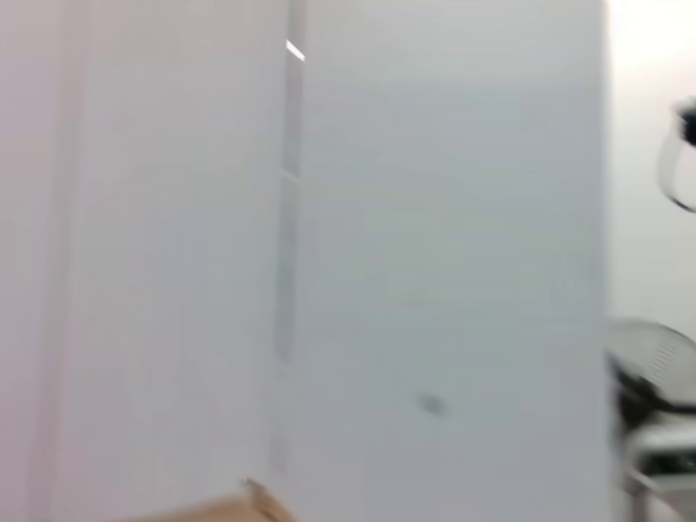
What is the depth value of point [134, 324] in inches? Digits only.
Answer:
25.4
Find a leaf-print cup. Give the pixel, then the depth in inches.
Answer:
not in the image
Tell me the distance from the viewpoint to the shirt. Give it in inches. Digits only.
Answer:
not in the image
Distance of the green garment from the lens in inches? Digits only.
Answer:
green garment not visible
